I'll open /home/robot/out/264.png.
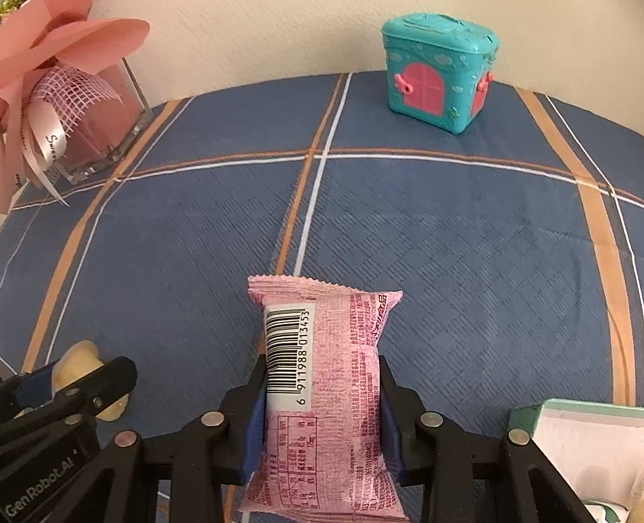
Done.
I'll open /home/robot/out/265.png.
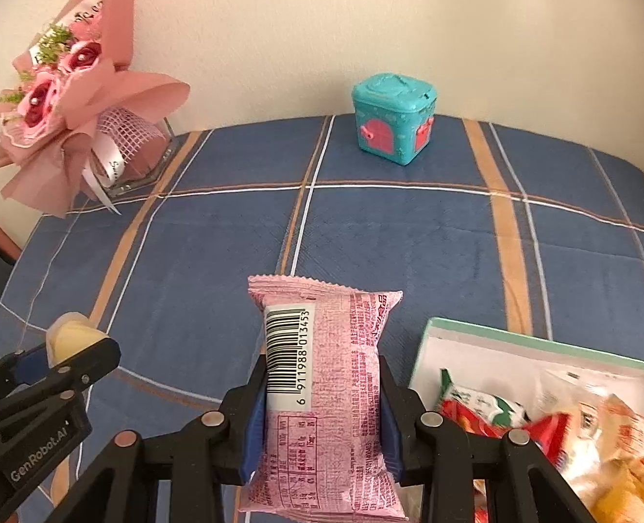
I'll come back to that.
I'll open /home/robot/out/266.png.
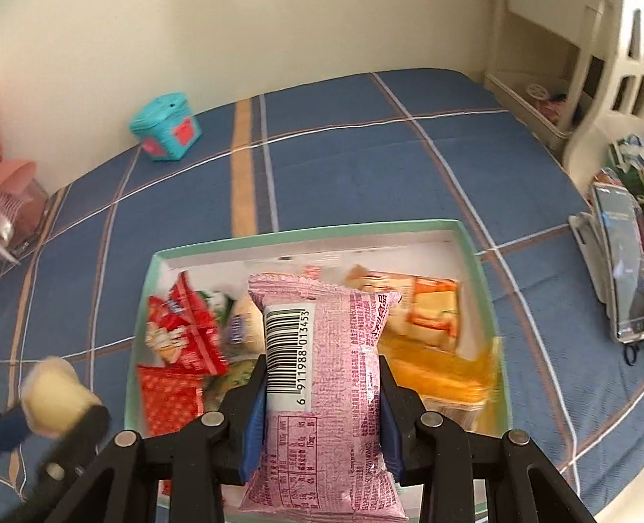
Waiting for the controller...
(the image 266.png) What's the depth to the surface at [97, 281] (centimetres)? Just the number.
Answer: 29.8
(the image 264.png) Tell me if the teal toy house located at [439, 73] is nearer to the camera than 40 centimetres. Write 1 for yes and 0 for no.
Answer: 1
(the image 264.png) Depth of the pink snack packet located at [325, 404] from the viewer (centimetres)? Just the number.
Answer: 8.5
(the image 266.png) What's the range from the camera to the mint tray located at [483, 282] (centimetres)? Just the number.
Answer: 20.7
